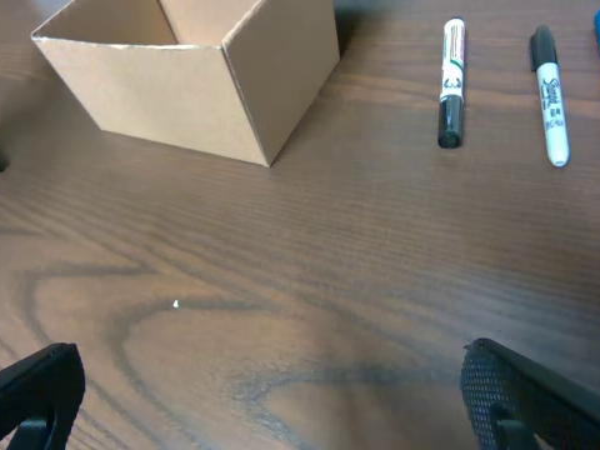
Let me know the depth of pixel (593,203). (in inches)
9 inches
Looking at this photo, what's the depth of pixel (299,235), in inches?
10 inches
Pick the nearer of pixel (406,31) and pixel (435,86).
pixel (435,86)
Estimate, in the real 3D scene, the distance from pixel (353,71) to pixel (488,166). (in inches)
6 inches
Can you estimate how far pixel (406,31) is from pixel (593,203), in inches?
8 inches
